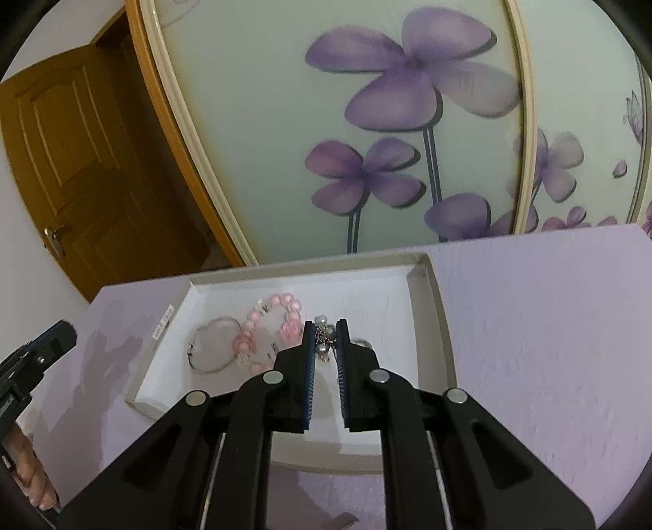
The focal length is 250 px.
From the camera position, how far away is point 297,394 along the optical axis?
0.073m

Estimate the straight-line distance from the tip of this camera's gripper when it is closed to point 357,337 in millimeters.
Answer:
90

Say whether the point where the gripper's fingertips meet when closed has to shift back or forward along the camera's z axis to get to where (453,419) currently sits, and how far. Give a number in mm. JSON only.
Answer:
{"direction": "back", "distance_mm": 74}

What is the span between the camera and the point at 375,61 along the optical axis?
376 millimetres

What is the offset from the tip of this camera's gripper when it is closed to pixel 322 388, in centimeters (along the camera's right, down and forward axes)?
(-0.3, 6.1, 5.3)

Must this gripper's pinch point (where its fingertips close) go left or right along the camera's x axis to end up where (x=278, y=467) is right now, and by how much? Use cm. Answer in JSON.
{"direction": "left", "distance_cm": 3.5}

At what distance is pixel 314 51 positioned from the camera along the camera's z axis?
14.71 inches

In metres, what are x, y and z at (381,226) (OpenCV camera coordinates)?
(0.151, -0.101, 0.651)

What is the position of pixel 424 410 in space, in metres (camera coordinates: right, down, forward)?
(0.032, 0.047, 0.066)

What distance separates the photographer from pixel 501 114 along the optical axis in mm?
391

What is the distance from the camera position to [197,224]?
1.856 meters

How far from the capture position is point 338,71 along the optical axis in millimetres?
402

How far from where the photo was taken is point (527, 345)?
152mm

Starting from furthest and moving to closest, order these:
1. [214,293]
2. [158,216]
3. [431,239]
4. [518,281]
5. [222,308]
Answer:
1. [158,216]
2. [431,239]
3. [214,293]
4. [222,308]
5. [518,281]

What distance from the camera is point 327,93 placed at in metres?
0.438

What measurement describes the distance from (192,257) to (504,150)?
196.5cm

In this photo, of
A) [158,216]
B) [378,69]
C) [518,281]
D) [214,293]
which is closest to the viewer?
[518,281]

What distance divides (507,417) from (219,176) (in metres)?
0.716

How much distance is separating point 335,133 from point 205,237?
5.912 feet

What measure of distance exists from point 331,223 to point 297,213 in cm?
9.5

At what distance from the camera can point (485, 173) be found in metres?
0.499

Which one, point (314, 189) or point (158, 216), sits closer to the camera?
point (314, 189)

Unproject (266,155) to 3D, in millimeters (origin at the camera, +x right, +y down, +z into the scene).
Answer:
(-139, -261, 550)

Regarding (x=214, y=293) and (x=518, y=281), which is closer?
(x=518, y=281)

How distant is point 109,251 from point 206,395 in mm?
1490

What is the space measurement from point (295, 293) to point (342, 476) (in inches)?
7.32

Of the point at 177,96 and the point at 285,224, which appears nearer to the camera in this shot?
the point at 177,96
